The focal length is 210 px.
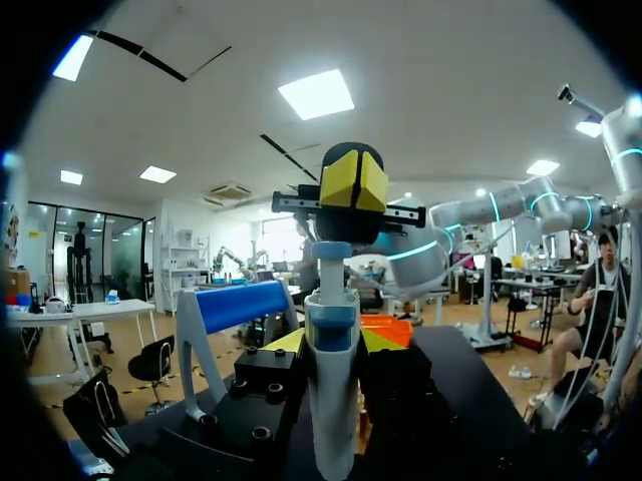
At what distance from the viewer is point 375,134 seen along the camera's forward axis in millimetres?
2419

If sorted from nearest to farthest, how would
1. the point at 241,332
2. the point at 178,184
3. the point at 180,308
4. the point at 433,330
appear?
the point at 180,308
the point at 433,330
the point at 241,332
the point at 178,184

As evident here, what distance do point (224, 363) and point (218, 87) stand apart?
9.135 ft

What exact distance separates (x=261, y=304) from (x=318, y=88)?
6.299ft

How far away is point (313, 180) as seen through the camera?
3900 millimetres

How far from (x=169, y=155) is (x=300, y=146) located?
1.986 metres

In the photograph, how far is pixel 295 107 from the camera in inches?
69.41

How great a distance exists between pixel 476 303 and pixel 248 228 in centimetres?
645.4

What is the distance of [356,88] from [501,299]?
527.2 cm

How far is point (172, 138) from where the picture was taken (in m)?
1.849

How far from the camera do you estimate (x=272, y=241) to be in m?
5.827

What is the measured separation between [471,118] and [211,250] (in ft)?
19.144

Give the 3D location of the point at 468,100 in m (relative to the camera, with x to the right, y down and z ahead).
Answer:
(1.465, -1.611, 1.486)

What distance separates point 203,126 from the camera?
1.831 m

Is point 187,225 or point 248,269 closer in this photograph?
point 248,269

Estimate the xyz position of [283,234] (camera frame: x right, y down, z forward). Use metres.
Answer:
(-1.328, -0.443, 5.749)

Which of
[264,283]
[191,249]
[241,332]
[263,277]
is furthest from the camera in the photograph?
[191,249]

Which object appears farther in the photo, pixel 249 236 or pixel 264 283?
pixel 249 236

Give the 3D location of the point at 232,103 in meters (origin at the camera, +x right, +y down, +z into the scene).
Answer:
(-1.008, -1.496, 1.600)

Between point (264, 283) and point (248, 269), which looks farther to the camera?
point (248, 269)

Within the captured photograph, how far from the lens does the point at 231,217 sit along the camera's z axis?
5.581 meters

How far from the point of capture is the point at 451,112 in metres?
1.773

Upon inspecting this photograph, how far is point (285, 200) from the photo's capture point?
0.632ft
